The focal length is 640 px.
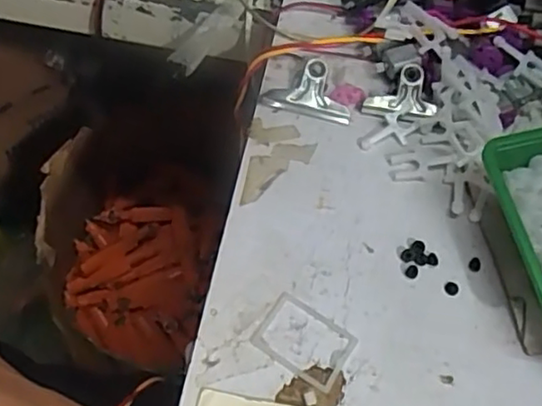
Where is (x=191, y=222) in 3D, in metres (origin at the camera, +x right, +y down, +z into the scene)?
(-0.105, 0.025, 0.878)

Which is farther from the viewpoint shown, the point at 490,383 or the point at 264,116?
the point at 264,116

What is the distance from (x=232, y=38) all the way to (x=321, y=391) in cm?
27.5

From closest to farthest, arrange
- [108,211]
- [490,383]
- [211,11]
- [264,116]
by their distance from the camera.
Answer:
[490,383] → [264,116] → [211,11] → [108,211]

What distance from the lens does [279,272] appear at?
13.45 inches

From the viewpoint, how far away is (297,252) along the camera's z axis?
0.35 m

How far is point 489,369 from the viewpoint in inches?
12.58

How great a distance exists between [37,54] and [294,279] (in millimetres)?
709

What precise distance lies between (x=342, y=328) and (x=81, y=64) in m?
0.68

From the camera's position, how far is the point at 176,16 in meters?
0.47

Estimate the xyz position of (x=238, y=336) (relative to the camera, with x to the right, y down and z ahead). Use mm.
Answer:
(-15, 65, 323)

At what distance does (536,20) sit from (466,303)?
197mm

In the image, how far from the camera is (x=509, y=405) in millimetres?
310

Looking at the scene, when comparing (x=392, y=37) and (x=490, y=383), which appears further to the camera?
(x=392, y=37)

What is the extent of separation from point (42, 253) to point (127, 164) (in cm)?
21.2

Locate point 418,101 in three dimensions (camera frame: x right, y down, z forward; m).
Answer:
(0.092, -0.063, 0.392)

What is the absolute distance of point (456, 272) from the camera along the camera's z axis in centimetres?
34.5

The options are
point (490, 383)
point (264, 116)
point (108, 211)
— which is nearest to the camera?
point (490, 383)

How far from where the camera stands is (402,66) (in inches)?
15.49

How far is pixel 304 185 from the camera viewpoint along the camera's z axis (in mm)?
369

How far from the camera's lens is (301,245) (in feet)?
1.15

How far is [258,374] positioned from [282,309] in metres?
0.04
